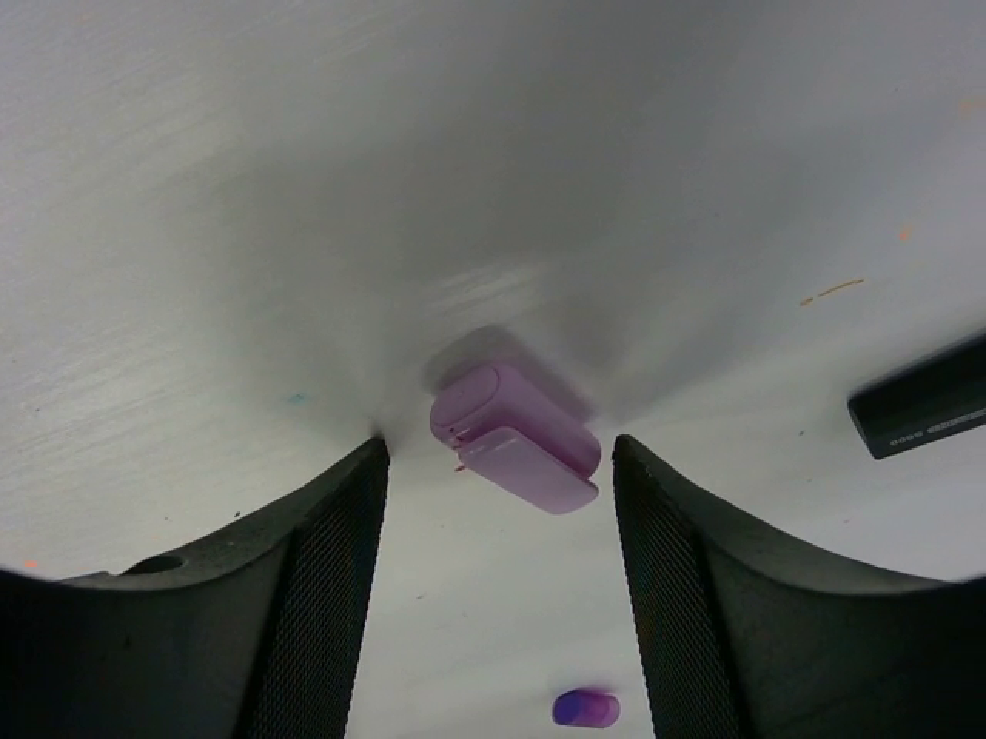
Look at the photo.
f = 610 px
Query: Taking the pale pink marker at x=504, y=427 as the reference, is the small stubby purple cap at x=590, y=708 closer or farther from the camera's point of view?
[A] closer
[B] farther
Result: [B]
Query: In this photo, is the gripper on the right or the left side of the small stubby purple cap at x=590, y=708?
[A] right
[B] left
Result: [B]
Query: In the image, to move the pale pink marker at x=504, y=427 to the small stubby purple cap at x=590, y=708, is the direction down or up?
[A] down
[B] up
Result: [A]
